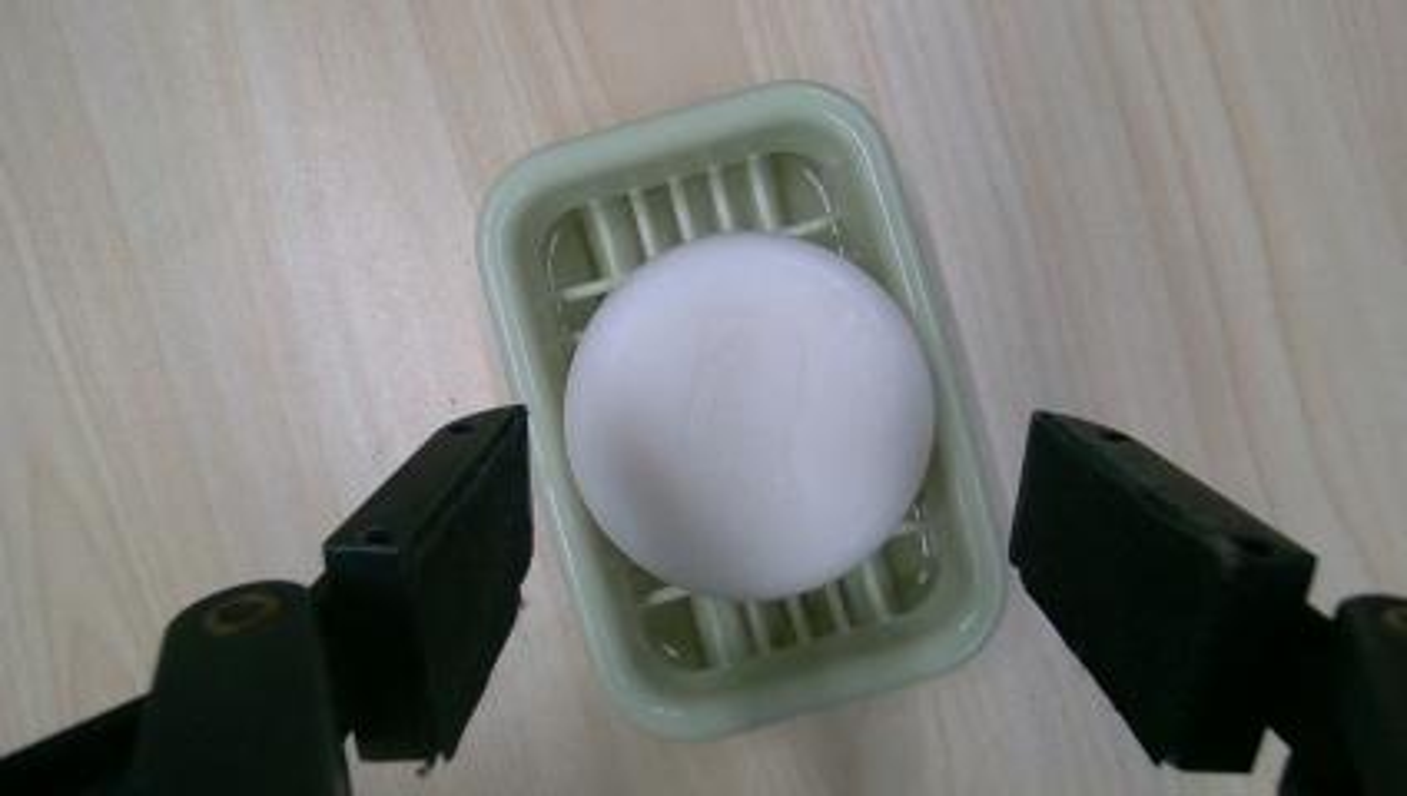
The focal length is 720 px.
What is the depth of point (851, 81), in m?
0.176
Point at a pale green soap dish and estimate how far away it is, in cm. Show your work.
Pixel: (764, 160)
Endpoints: (662, 118), (827, 706)
Size in pixels = √((827 - 662)² + (706 - 118)²) = 611 px
Real size ≈ 12.1 cm
Depth = focal length × real size / size in pixels = 720 × 12.1 / 611 = 14.3 cm
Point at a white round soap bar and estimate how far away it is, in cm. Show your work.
Pixel: (748, 389)
Endpoints: (620, 288), (878, 546)
Size in pixels = √((878 - 620)² + (546 - 288)²) = 365 px
Real size ≈ 6.2 cm
Depth = focal length × real size / size in pixels = 720 × 6.2 / 365 = 12.2 cm
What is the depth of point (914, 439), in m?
0.124
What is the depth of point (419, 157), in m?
0.175
